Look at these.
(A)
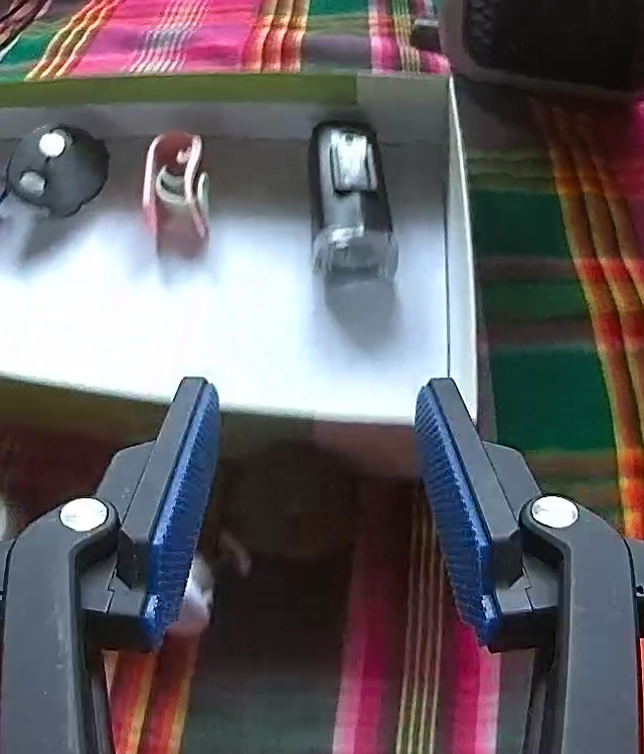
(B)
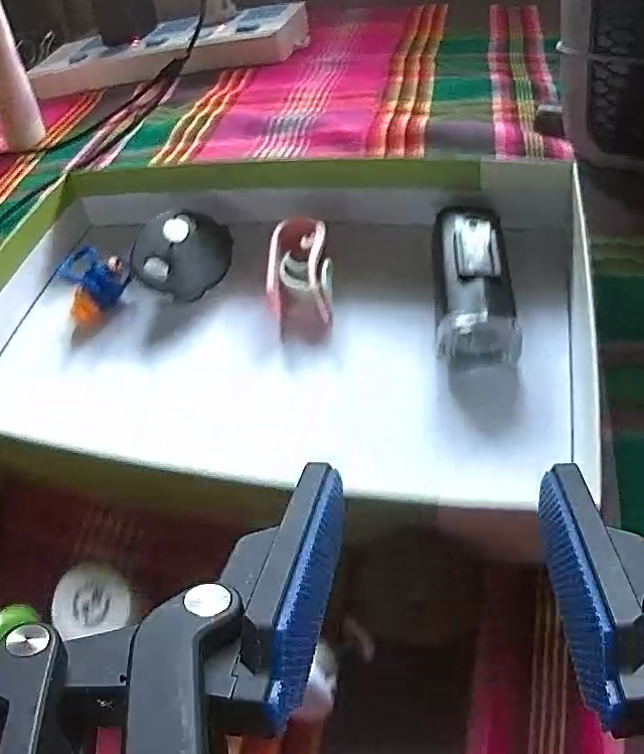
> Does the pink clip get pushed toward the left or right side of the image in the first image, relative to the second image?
left
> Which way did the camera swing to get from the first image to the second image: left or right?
left
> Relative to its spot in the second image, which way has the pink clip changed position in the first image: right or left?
left
